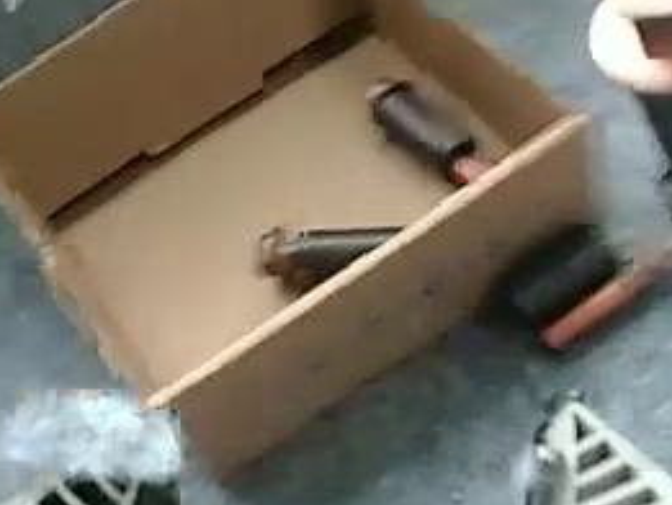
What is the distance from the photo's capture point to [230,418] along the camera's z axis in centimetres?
32.7

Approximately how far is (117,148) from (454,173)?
0.406 ft

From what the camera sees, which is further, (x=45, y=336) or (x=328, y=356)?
(x=45, y=336)

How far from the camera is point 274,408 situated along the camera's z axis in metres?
0.336

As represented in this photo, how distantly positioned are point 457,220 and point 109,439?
0.711 feet

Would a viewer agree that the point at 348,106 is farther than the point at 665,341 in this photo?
Yes

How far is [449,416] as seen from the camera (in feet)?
1.113

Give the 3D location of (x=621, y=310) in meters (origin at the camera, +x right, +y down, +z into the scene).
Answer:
(0.082, 0.017, 0.346)

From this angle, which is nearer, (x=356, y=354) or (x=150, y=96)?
(x=356, y=354)

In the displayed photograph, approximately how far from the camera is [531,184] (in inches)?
13.06

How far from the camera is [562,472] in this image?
116 millimetres

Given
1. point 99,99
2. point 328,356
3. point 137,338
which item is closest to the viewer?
point 328,356

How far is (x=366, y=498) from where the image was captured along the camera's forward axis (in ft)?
1.083

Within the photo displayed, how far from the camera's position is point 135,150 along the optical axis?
420 mm

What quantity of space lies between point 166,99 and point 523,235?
0.475ft

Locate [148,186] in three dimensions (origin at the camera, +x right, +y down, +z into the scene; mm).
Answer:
(-68, -24, 416)

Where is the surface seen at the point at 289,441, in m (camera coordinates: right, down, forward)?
(-0.014, 0.056, 0.346)

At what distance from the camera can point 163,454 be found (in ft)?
0.383

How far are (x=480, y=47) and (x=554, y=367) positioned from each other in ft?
0.333

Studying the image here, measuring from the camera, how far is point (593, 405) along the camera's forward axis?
13.01 inches

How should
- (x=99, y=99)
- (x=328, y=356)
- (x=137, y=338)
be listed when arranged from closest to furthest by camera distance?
1. (x=328, y=356)
2. (x=137, y=338)
3. (x=99, y=99)

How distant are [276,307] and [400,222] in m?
0.049

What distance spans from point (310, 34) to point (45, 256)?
0.142 metres
